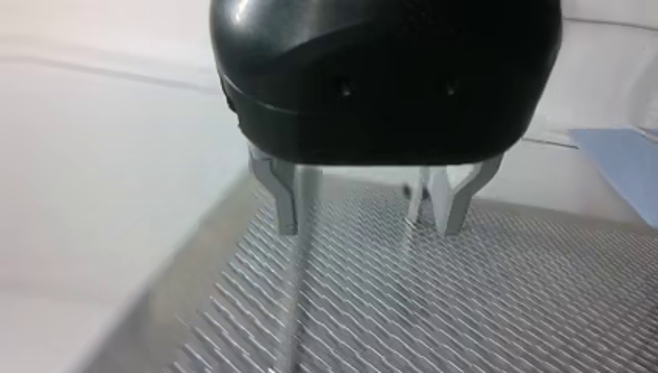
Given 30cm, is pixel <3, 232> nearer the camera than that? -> No
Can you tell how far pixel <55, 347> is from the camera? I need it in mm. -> About 333mm
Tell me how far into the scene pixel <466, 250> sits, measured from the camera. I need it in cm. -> About 56.1cm
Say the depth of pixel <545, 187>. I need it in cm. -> About 121.1cm
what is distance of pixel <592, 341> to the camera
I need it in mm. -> About 419mm
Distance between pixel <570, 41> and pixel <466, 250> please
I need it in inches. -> About 37.2in
